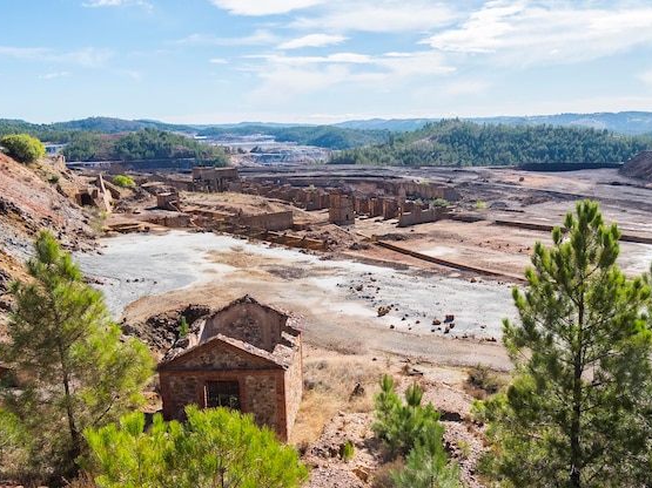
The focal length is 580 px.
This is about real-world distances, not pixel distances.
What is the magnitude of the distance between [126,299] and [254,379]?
17614 millimetres

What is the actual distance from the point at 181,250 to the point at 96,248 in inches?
220

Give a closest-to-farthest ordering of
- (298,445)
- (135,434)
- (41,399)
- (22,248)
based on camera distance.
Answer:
1. (135,434)
2. (41,399)
3. (298,445)
4. (22,248)

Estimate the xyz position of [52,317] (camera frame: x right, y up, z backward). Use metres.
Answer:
(-4.79, -1.29, -10.22)

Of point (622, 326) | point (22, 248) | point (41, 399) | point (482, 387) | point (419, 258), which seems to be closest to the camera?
point (622, 326)

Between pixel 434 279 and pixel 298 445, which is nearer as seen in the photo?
pixel 298 445

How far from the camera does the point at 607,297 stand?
8174 millimetres

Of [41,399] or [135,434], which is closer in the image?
[135,434]

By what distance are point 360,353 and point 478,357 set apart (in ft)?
15.0

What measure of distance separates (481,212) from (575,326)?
56276 mm

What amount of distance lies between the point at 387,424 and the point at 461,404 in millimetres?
4082

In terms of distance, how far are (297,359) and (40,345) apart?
718 centimetres

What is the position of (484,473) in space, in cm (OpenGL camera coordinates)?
(248, -360, -901)

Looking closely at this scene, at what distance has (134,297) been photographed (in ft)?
96.9

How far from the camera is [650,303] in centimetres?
913

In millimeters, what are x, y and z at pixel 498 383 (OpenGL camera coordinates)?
(5672, -4572, -18878)

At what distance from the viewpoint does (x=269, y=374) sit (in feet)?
44.5

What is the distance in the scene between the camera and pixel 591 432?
836cm

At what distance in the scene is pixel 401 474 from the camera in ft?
28.3

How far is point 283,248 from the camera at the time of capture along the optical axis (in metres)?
42.3

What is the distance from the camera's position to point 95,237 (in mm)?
42805

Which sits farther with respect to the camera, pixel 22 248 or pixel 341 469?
pixel 22 248

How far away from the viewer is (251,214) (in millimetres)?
56337
